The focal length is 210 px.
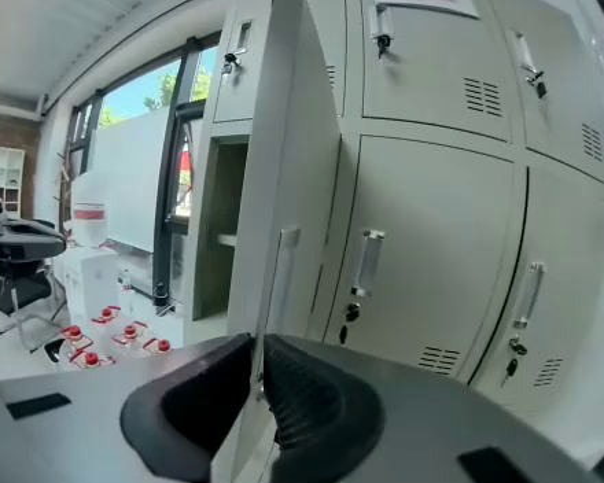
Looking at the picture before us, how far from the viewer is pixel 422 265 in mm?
321

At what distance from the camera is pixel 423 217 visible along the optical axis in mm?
314

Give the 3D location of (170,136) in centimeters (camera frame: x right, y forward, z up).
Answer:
(-94.7, 123.2, 79.1)

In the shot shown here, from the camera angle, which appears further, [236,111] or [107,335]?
[107,335]

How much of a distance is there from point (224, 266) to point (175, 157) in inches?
51.73

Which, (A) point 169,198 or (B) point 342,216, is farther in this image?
(A) point 169,198

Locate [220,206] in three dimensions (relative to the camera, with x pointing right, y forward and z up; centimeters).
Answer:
(-18.4, 44.2, 8.0)

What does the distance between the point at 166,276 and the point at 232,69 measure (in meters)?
1.634

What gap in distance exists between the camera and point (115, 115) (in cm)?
154.8

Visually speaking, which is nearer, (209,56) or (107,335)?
(107,335)

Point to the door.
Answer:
(286,151)

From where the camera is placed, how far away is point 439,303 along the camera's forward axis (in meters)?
0.319

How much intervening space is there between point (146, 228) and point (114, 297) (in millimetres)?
672

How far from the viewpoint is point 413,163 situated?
12.17 inches

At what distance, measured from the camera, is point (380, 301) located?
340 millimetres

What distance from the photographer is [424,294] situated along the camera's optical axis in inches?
12.74

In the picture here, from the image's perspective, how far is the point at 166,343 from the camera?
3.012 ft

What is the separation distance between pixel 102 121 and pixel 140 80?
2.866ft
